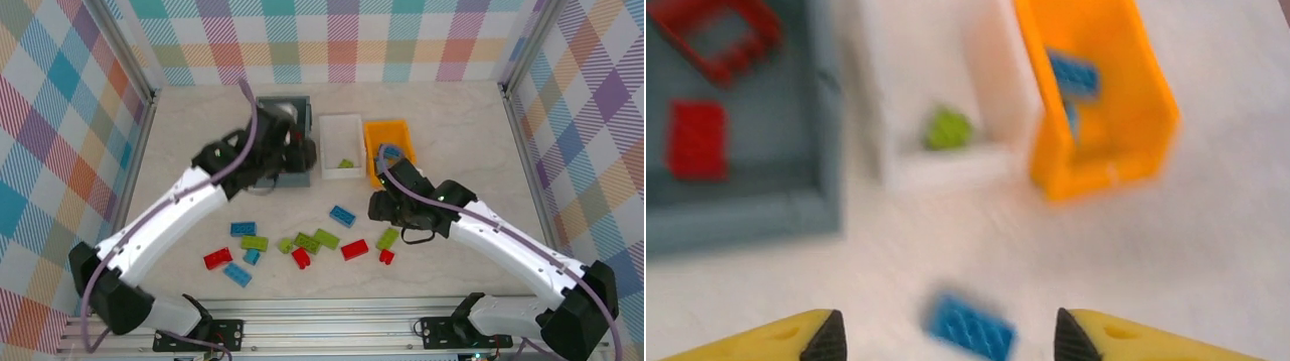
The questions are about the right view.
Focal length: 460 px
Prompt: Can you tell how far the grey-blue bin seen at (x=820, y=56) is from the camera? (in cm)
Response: ~25.1 cm.

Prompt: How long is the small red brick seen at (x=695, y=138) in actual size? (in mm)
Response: ~55 mm.

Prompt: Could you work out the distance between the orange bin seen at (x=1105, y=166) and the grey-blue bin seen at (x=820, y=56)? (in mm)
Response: ~249 mm.

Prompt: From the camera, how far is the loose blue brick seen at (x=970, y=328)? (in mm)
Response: ~334 mm.

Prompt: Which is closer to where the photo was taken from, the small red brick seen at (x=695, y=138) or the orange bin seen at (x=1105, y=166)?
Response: The small red brick.

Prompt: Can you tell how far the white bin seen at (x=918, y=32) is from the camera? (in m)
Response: ~0.411 m.

